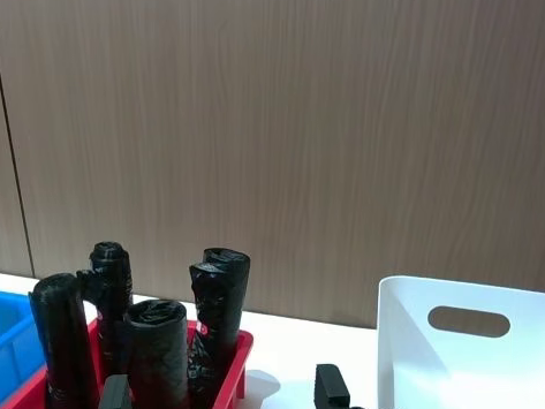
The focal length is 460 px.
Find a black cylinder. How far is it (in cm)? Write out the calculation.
Position in the image: (72, 391)
Opposite edges: (44, 354), (88, 348)
Span in pixels = √((88 − 44)² + (354 − 348)²) = 44 px
Physical span ≈ 3.6 cm
Distance = focal length × physical span ÷ span in pixels = 460 × 3.6 ÷ 44 = 37.6 cm
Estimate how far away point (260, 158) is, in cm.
57.7
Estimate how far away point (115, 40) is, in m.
0.581
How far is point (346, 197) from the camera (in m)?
0.563
